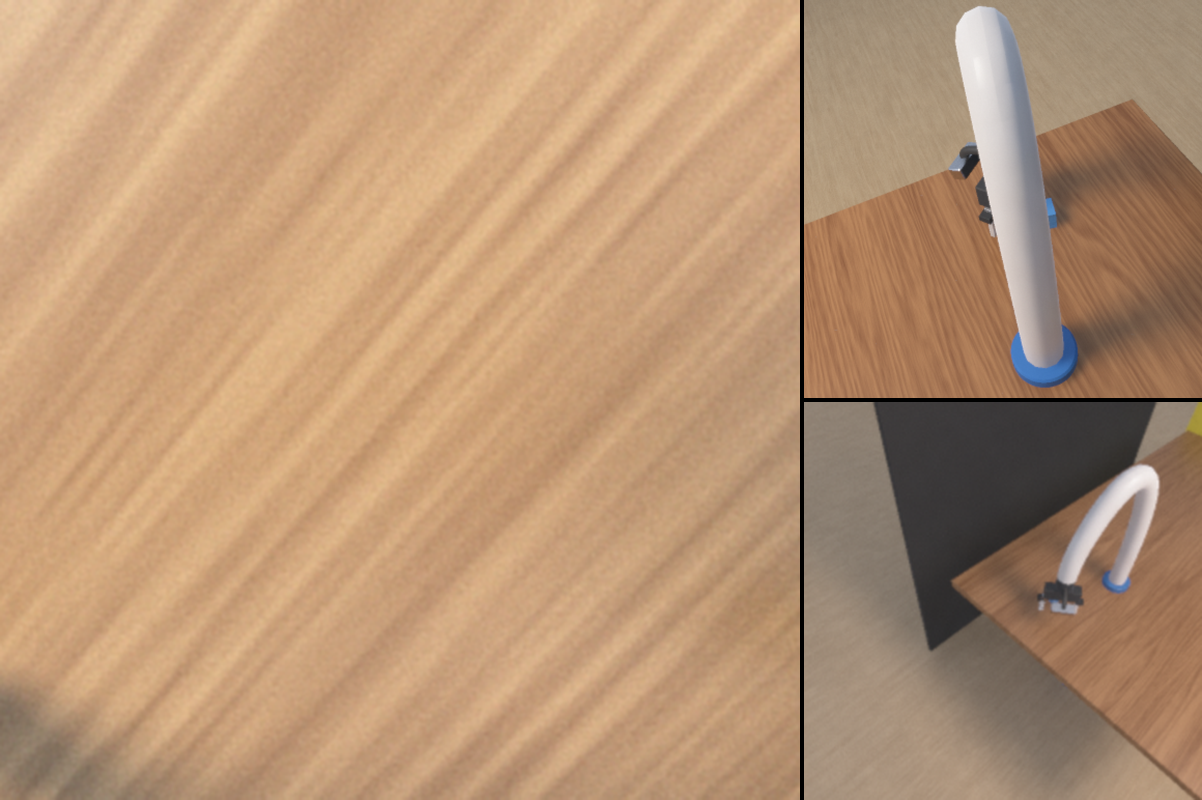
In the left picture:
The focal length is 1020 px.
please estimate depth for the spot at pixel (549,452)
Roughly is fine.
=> roughly 4 inches
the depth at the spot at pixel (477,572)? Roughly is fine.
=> roughly 4 inches
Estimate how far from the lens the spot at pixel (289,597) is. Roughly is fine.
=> roughly 4 inches
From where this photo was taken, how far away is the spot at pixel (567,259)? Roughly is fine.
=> roughly 4 inches
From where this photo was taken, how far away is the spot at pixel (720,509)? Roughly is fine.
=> roughly 4 inches
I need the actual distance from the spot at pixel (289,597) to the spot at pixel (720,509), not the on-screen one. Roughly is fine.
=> roughly 2 inches
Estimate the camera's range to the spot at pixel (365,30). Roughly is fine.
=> roughly 3 inches
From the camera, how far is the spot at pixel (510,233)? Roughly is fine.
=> roughly 4 inches
